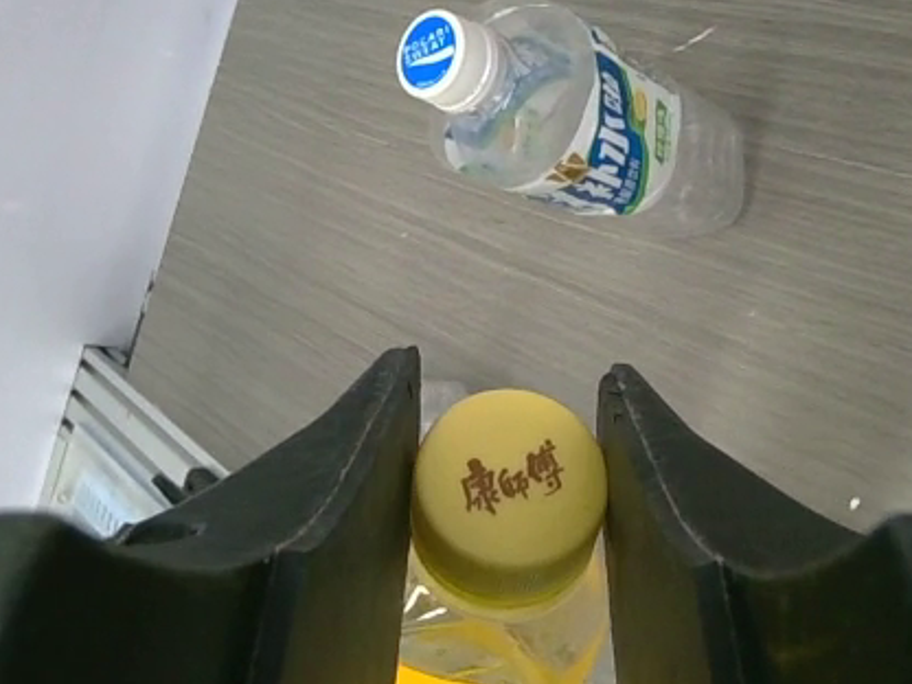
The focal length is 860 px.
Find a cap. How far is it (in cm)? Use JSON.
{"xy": [509, 468], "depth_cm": 12.6}
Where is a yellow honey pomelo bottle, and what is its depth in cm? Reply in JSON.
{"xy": [505, 588], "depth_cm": 11.9}
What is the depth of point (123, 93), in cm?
72.5
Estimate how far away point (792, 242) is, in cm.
40.2
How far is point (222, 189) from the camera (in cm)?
68.3
